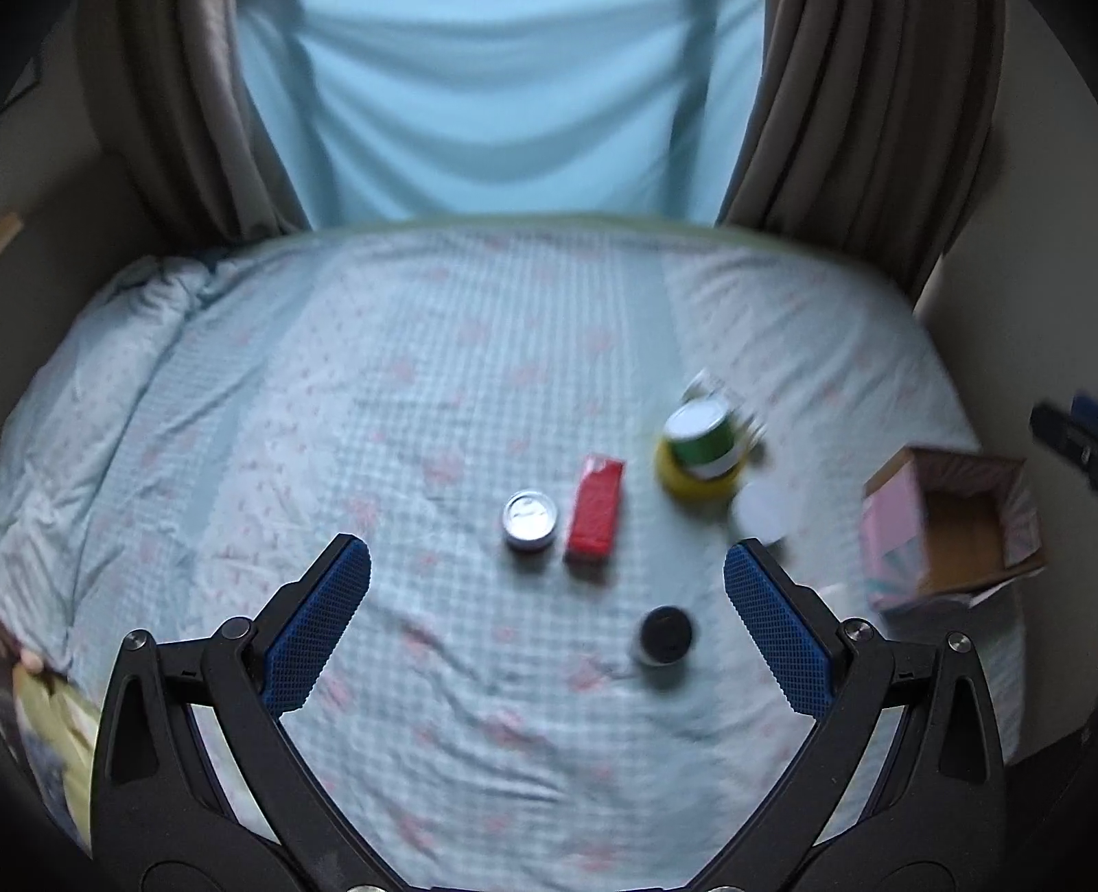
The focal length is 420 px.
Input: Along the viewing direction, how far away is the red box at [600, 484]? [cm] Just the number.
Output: 41.7
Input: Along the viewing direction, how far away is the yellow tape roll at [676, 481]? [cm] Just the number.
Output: 43.5
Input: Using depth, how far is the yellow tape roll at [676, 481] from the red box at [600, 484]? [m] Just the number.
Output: 0.087
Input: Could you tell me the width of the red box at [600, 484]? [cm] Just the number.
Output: 4.2
